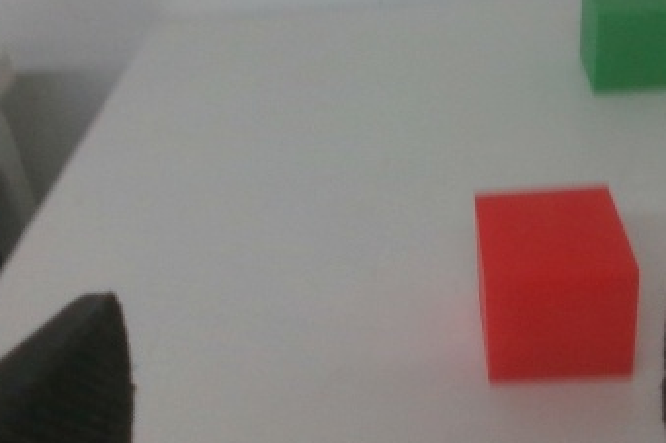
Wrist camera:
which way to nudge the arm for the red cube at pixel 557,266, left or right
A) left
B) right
B
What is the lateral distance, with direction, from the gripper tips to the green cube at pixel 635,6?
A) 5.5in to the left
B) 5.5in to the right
B
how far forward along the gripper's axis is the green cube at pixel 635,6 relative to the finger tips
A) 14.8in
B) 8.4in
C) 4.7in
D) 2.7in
A
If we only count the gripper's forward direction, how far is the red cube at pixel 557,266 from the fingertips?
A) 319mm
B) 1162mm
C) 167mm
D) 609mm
C
